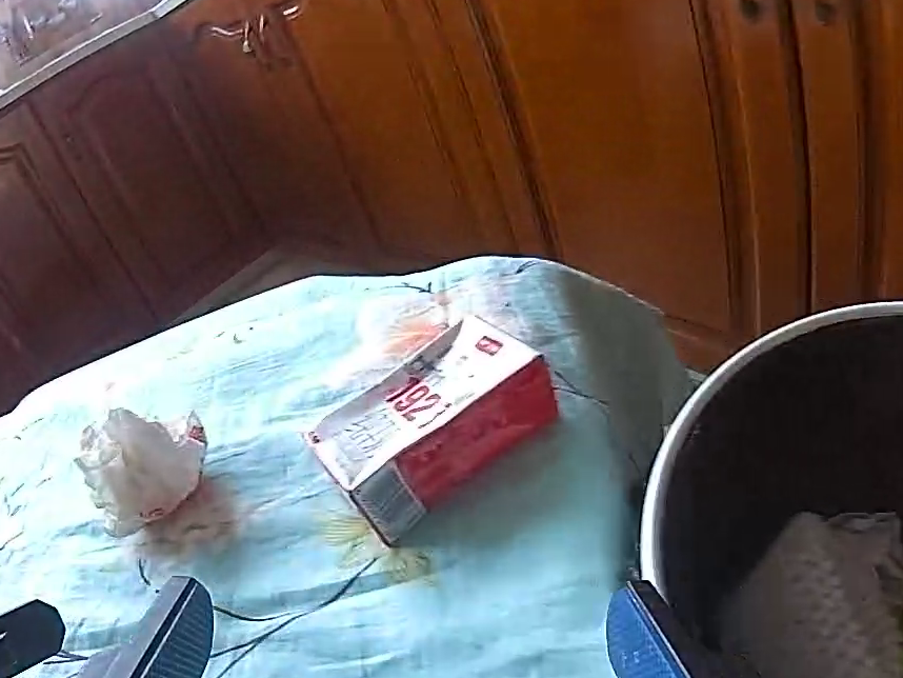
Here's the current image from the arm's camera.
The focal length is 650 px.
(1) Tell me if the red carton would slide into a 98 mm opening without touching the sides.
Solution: Yes
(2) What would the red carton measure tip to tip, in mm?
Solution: 79 mm
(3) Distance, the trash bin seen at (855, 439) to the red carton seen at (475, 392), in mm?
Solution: 152 mm
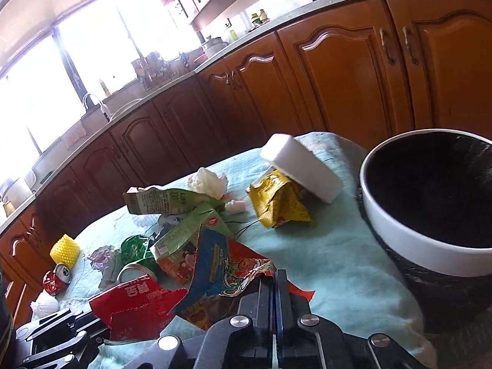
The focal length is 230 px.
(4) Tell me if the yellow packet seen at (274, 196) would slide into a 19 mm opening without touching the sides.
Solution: No
